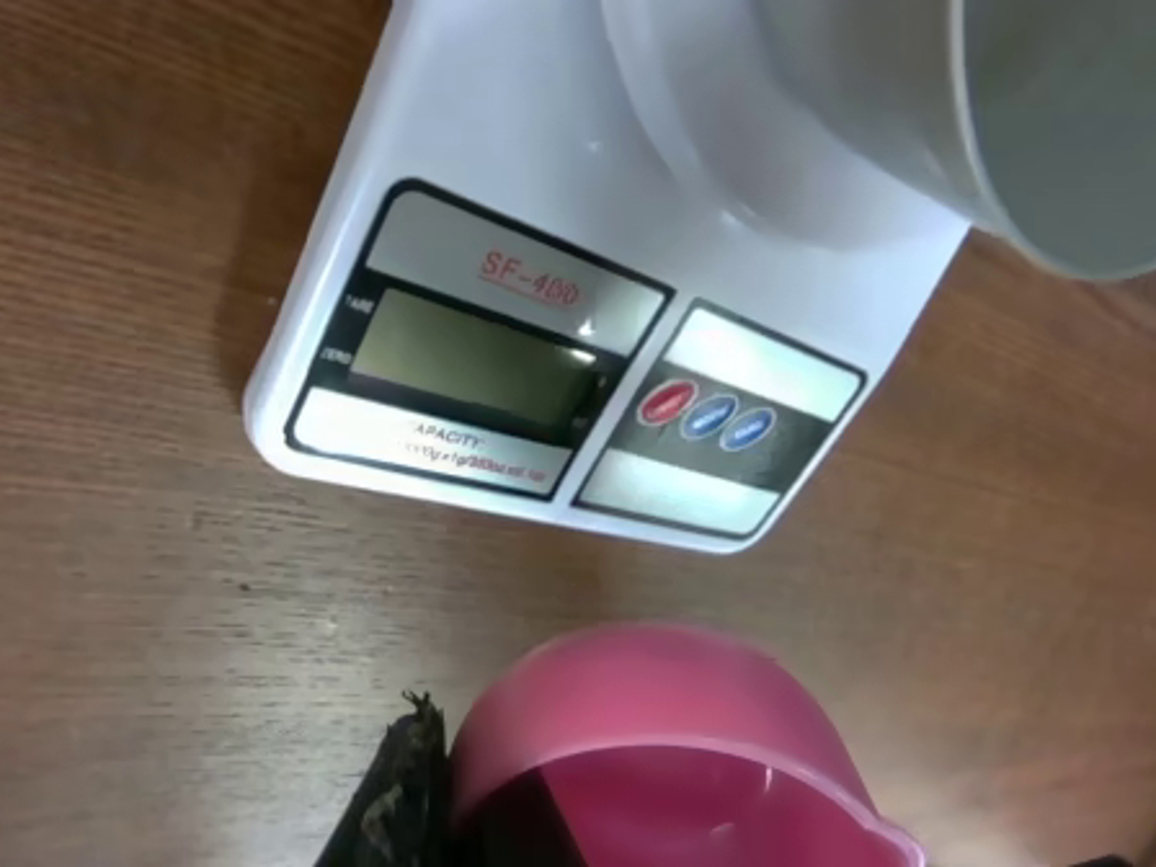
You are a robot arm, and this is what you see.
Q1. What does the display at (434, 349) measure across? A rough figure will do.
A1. Roughly 17 mm.

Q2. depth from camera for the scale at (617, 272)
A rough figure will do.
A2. Roughly 169 mm.

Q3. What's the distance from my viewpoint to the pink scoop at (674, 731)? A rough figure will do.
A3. Roughly 69 mm.

